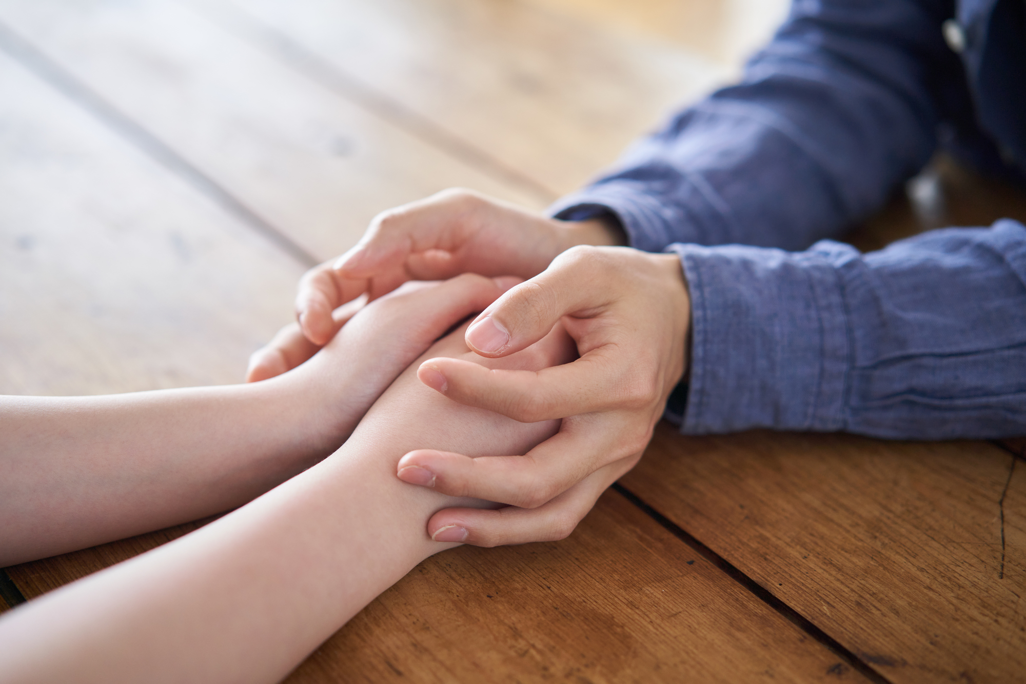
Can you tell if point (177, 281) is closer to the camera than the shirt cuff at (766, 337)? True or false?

False

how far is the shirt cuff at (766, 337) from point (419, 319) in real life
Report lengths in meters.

0.183m

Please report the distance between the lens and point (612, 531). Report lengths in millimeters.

451mm

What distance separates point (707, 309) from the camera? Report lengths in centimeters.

48.3cm

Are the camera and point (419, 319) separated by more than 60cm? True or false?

False

